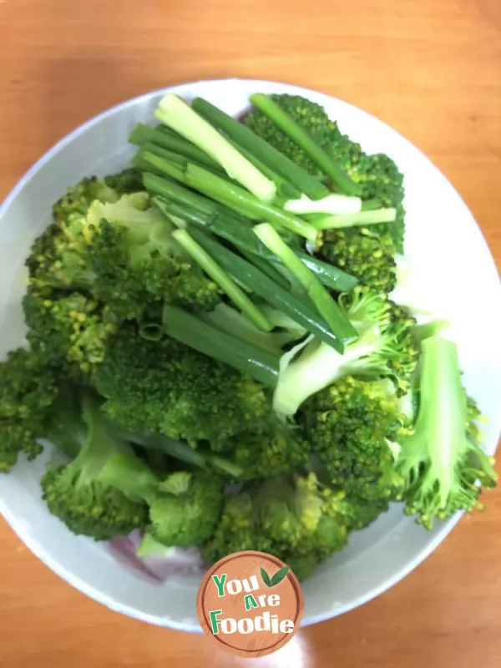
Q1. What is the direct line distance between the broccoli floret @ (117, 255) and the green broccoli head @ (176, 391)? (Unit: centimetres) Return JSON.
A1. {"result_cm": 5.0}

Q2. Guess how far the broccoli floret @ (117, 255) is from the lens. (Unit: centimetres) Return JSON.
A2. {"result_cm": 31.2}

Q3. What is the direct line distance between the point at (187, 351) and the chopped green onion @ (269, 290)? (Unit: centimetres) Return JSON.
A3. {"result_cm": 3.5}

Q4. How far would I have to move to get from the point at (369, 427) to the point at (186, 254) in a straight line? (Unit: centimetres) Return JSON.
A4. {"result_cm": 8.6}

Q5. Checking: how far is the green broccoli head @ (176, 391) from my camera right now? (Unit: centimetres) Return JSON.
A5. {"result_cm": 31.1}

